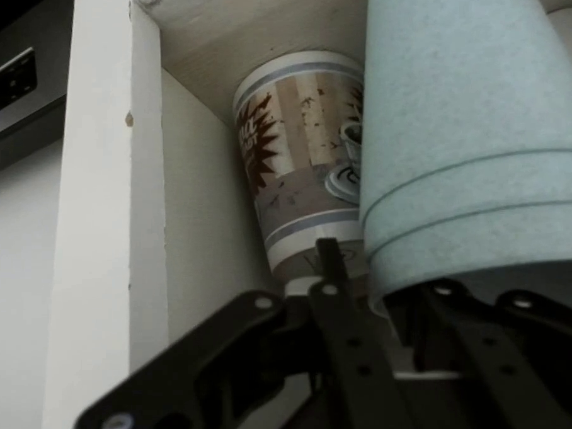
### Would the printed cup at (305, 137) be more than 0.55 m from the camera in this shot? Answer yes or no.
no

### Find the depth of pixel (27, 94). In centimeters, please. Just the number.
64

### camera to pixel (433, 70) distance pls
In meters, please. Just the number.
0.16

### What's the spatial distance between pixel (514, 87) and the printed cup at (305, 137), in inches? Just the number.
5

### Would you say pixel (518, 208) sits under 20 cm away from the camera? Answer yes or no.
yes

